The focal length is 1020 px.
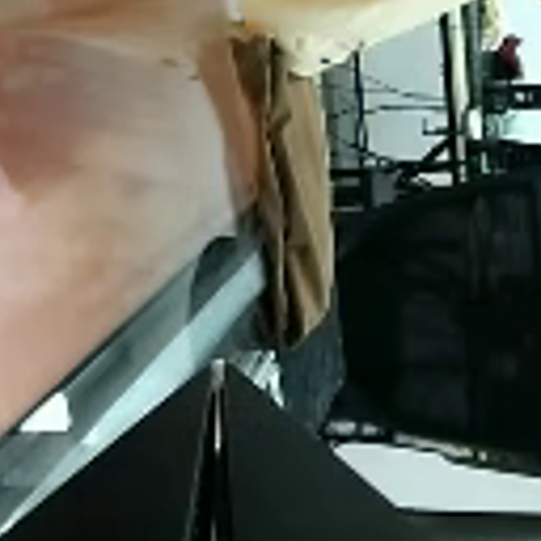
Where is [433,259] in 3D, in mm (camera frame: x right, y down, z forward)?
(279, -18, 1763)

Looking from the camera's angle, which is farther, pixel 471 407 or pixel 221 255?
pixel 471 407

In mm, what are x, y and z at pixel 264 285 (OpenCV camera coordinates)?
(-6, 14, 1001)

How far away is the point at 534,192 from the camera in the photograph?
1.694 m

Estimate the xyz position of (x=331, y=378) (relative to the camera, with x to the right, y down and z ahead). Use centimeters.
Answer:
(7.5, 13.2, 125.7)

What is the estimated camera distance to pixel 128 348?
0.729m

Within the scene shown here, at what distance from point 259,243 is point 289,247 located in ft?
0.134

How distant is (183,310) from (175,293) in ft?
0.054

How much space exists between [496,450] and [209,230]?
984mm

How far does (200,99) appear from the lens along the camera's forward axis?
856 mm

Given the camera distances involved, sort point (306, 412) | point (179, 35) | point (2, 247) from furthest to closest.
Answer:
point (306, 412)
point (179, 35)
point (2, 247)

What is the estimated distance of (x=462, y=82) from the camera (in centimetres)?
255.2

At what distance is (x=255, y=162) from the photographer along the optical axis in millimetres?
972

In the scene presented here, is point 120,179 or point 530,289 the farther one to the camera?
point 530,289

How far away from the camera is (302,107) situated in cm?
103.3

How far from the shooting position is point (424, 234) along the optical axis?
178.0cm

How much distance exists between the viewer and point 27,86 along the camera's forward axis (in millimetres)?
584

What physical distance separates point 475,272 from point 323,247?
2.343ft

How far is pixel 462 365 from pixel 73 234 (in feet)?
3.874

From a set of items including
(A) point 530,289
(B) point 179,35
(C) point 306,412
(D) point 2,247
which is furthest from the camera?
(A) point 530,289

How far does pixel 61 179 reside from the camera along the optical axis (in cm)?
62.8

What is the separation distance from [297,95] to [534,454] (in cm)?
89.9

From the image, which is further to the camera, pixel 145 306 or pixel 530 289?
pixel 530 289
